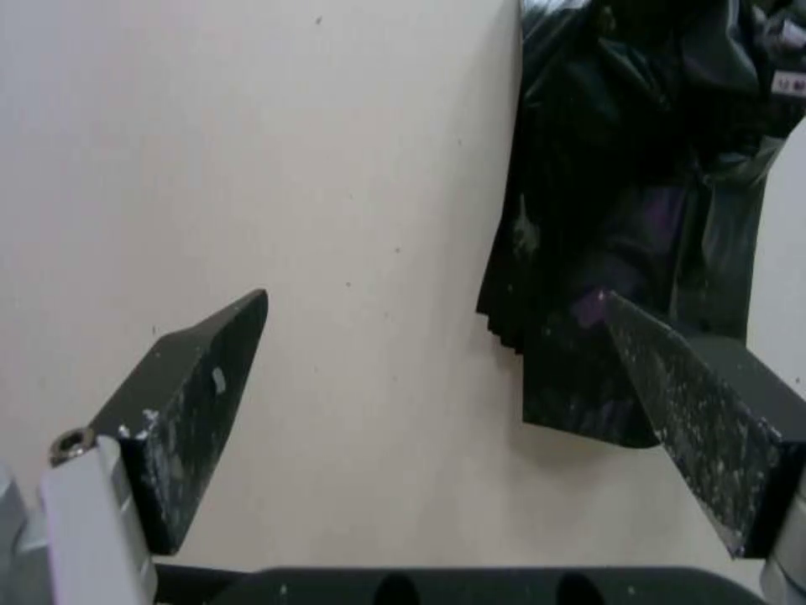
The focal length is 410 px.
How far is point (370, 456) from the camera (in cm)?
59.5
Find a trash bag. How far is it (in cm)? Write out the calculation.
Pixel: (659, 110)
Opposite edges: (505, 192), (756, 229)
Apparent size = √((756 - 505)² + (229 - 192)²) = 254 px
Real size ≈ 25.3 cm
Distance = focal length × real size / apparent size = 410 × 25.3 / 254 = 40.8 cm
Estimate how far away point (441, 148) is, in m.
0.51
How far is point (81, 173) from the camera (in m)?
0.52
